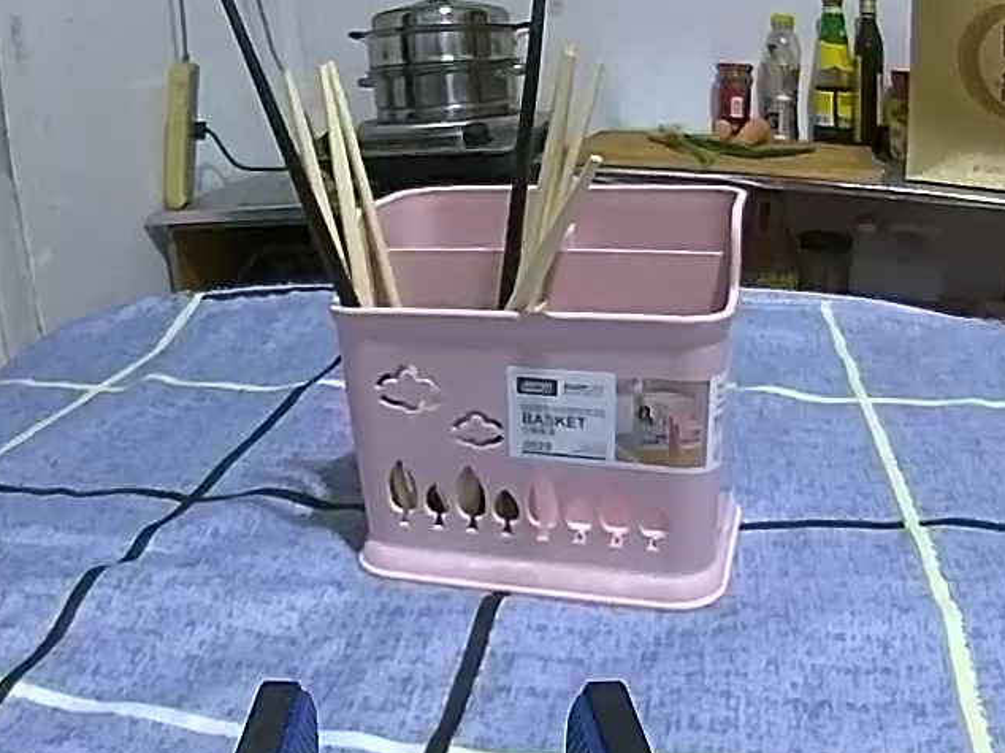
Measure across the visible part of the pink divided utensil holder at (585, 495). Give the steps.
Real size ≈ 13.8 cm
Opposite edges: (346, 390), (722, 396)
Size in pixels = √((722 - 346)² + (396 - 390)²) = 376 px
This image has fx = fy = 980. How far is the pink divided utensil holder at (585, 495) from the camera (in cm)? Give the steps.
Distance = focal length × real size / size in pixels = 980 × 13.8 / 376 = 36.0 cm
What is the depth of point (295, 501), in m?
0.449
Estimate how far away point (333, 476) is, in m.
0.471
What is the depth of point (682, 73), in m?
1.576
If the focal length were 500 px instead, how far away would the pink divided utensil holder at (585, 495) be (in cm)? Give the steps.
Distance = focal length × real size / size in pixels = 500 × 13.8 / 376 = 18.4 cm
